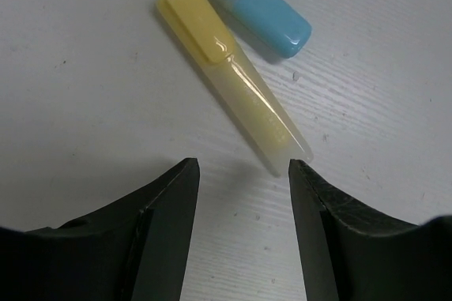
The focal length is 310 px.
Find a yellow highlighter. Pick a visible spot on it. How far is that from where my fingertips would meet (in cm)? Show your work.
Where the fingertips would meet: at (242, 165), depth ≈ 14.9 cm
Yellow highlighter: at (188, 13), depth ≈ 15.3 cm
Forward = object depth - fingertip depth = 15.3 - 14.9 = 0.4 cm
Right of the fingertips ≈ -2.7 cm
Down from the fingertips ≈ -7.5 cm
Distance = sqrt(forward^2 + right^2 + down^2) = sqrt(0.4^2 + (-2.7)^2 + (-7.5)^2) = 8.0 cm
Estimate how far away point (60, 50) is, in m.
0.15
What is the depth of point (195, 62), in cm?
16.8
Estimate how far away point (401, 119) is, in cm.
19.9
